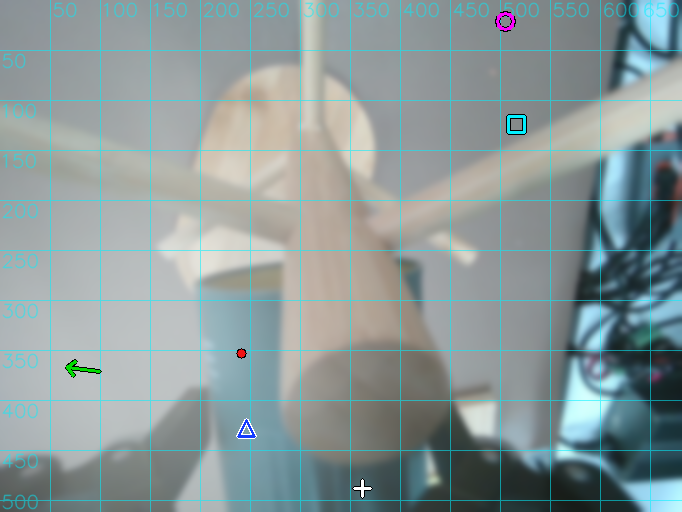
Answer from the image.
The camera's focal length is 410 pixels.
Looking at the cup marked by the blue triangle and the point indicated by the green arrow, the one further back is the point indicated by the green arrow.
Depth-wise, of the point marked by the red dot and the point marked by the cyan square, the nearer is the point marked by the red dot.
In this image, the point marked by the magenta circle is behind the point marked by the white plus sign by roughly 19.6 cm.
